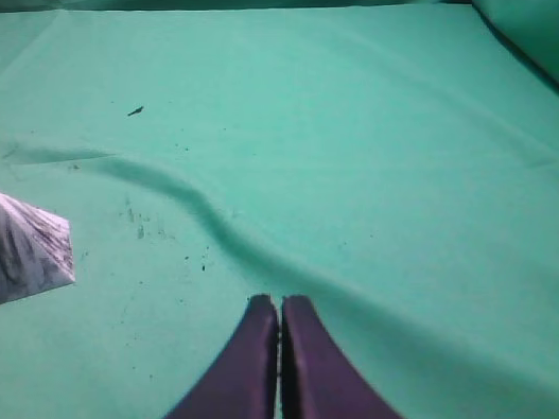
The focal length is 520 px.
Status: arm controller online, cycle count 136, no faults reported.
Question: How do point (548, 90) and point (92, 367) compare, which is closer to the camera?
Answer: Point (92, 367)

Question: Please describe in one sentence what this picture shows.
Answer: The picture shows a wrinkled green sheet covering a surface, with a crumpled silvery-grey object at the left edge and dark gripper fingers at the bottom.

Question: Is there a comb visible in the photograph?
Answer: No, there is not.

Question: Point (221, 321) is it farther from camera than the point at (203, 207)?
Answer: No

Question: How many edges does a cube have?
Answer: Twelve edges

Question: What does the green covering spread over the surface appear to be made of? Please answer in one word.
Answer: Fabric

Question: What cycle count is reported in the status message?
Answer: 136

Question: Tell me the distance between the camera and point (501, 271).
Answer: 32.3 cm

